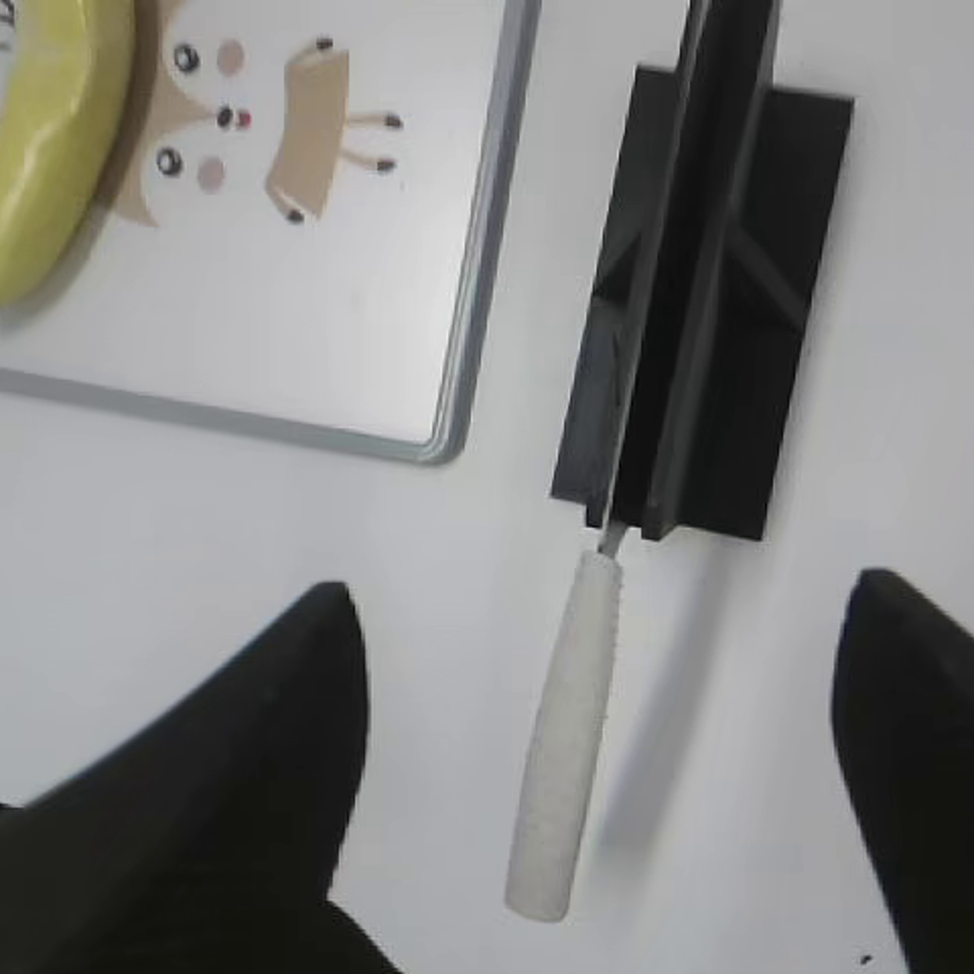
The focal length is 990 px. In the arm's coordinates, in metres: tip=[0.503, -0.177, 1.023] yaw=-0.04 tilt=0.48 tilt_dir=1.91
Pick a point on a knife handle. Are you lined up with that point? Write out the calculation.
Knife handle: at (571, 741)
Spot straight below the gripper: (716, 534)
Error right in the image ≈ -0.023 m
Error up in the image ≈ -0.036 m
Image right, in the arm's axes = (cos(yaw), sin(yaw)) = (cos(-0.04), sin(-0.04)) = (0.999, -0.040)
Image up, in the arm's axes = (-sin(yaw), cos(yaw)) = (0.040, 0.999)
Move = error right × image right + error up × image up = -0.023 × (0.999, -0.040) + (-0.036) × (0.040, 0.999) = (-0.024, -0.035) m
New position = tip + move = (0.503, -0.177) + (-0.024, -0.035) = (0.479, -0.212) m
Distance to move = √((-0.024)² + (-0.035)²) = 0.042 m
Lined up (within 0.02 m)? 0.042 ≥ 0.02, so no
